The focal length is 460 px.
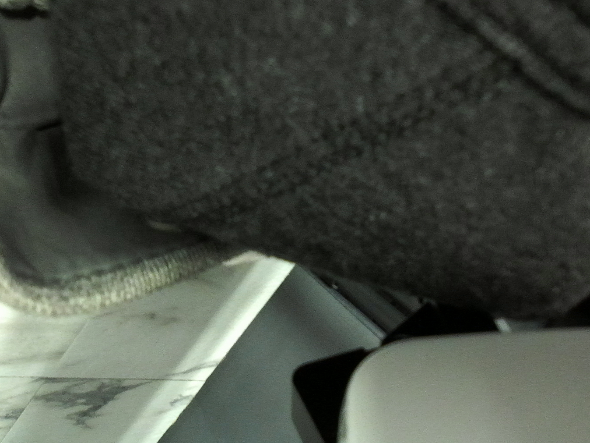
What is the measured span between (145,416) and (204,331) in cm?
9.3

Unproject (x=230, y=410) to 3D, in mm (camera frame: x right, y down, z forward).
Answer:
(-63, 187, 453)

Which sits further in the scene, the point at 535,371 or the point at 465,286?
the point at 465,286

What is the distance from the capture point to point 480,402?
0.217 feet

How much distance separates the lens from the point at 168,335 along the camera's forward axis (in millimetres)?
346

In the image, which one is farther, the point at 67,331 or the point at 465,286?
the point at 67,331

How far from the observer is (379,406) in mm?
67

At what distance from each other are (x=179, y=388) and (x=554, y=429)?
37.8cm

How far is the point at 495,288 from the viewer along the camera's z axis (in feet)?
0.305

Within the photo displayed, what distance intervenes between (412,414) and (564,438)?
1.9 cm

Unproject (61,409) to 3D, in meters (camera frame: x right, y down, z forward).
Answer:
(-0.161, 0.129, 0.314)

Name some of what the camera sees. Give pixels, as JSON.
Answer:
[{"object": "sweatshirt", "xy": [367, 147]}]

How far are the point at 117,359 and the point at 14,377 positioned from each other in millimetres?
66

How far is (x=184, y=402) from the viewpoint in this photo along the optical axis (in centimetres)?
41.6

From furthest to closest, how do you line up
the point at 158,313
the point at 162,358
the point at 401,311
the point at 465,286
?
the point at 401,311, the point at 162,358, the point at 158,313, the point at 465,286

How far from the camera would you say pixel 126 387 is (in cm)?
34.8

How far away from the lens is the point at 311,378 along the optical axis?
0.321 feet

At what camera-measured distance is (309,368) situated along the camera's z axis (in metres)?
0.099
